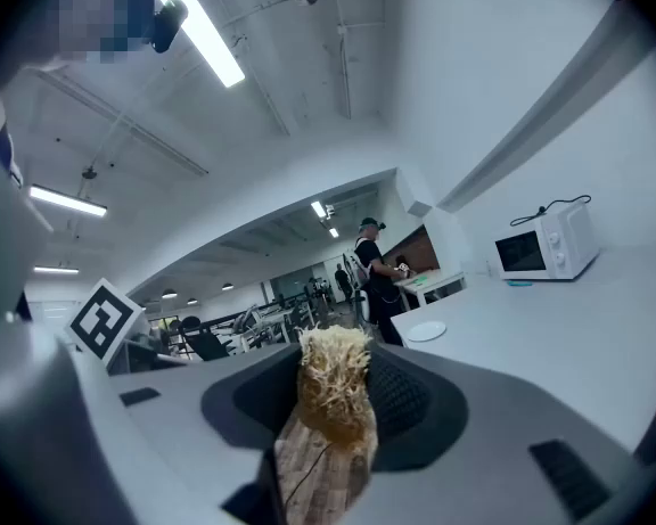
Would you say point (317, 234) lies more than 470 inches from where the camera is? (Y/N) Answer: N
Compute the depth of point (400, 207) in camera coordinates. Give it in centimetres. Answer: ~289.2 centimetres
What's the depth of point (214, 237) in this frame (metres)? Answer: ~2.214 metres
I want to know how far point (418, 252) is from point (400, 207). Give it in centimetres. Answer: ~89.9 centimetres
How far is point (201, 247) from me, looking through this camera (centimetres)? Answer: ~227.6 centimetres
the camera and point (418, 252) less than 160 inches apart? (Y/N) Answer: Y
